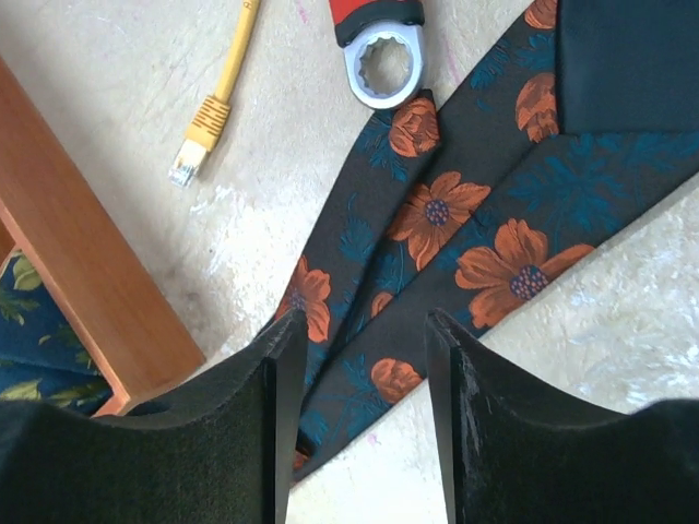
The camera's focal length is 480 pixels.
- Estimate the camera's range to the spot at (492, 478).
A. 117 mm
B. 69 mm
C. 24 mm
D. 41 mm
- B
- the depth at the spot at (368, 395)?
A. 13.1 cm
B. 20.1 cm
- B
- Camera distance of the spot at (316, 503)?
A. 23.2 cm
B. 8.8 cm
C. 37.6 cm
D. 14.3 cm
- A
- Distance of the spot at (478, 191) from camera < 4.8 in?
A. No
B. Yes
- A
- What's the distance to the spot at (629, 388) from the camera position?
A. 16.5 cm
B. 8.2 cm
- A
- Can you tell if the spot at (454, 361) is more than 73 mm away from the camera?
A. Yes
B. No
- A
